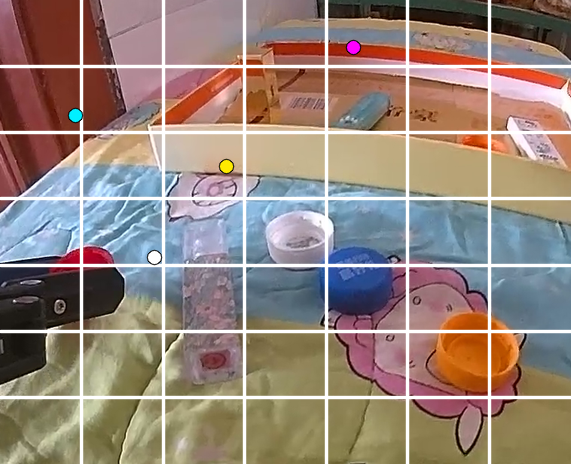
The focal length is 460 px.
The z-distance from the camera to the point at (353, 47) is 435 millimetres.
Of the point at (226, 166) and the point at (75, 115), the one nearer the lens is the point at (226, 166).
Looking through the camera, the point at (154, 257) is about 224 millimetres away.
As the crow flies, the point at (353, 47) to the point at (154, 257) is 317 millimetres.
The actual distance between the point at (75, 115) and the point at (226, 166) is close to 190 millimetres.
